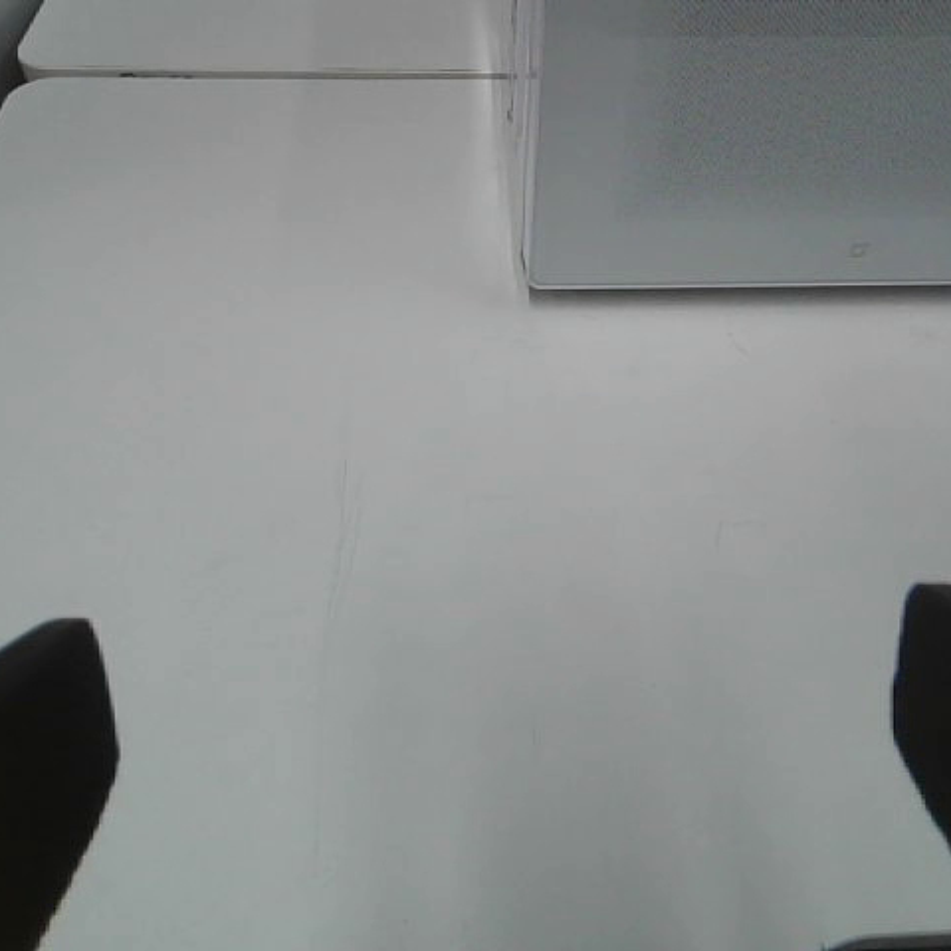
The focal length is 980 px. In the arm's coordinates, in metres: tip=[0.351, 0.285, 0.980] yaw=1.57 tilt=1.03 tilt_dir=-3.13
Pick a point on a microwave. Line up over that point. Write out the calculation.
Microwave: pixel (704, 143)
Spot straight below the gripper: below the picture
Gap right in the picture ≈ 0.095 m
Gap up in the picture ≈ 0.352 m
Picture right, in the arm's axes = (cos(yaw), sin(yaw)) = (cos(1.57), sin(1.57)) = (0.001, 1.000)
Picture up, in the arm's axes = (-sin(yaw), cos(yaw)) = (-1.000, 0.001)
Move = gap right × picture right + gap up × picture up = 0.095 × (0.001, 1.000) + 0.352 × (-1.000, 0.001) = (-0.352, 0.095) m
Goal = tip + move = (0.351, 0.285) + (-0.352, 0.095) = (-0.001, 0.380) m
Length of the move = √((-0.352)² + 0.095²) = 0.365 m
Lined up to begin with (within 0.02 m)? 0.365 ≥ 0.02, so no
